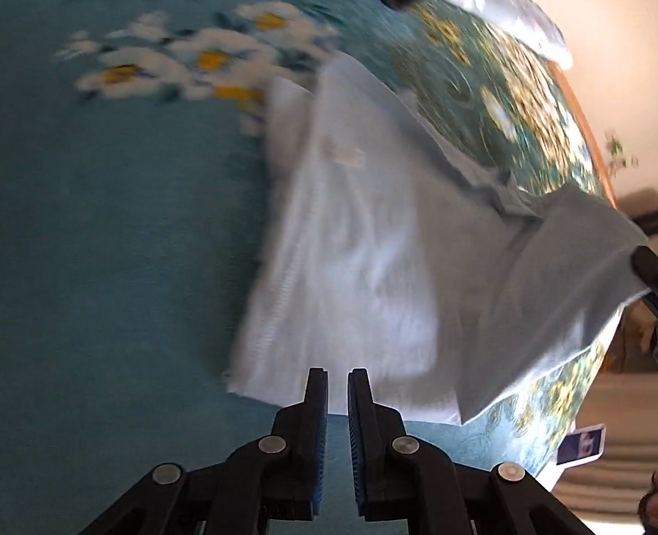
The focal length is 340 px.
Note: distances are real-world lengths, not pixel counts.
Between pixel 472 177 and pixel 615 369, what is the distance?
80.78 inches

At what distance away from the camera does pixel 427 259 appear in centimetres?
24.4

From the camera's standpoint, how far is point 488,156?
36.2cm

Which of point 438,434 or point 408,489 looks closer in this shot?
point 408,489

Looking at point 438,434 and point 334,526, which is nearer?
point 334,526

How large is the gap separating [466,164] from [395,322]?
18.7cm

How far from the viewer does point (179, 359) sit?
161 millimetres

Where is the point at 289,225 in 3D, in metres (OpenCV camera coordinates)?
(-0.022, -0.024, 0.190)

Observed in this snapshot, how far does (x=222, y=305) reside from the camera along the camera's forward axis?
0.587ft

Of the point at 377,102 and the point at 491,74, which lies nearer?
the point at 377,102

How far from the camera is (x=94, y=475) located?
119 mm

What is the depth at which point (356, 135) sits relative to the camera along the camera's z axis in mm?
234

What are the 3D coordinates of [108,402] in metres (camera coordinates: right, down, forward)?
(-0.111, 0.066, 0.135)

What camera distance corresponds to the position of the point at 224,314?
179 mm

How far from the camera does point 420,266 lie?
0.777ft

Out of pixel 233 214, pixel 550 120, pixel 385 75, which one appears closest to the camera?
pixel 233 214

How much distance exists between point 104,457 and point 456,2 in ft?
2.374

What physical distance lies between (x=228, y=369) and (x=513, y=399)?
0.292m

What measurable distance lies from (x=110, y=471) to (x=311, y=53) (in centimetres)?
32.4

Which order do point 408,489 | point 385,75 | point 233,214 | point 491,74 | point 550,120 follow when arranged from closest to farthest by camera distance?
point 408,489
point 233,214
point 385,75
point 491,74
point 550,120

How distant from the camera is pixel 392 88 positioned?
0.292 meters

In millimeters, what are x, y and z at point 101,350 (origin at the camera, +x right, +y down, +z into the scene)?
(-114, 40, 140)

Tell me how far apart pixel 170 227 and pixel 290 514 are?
0.156 m
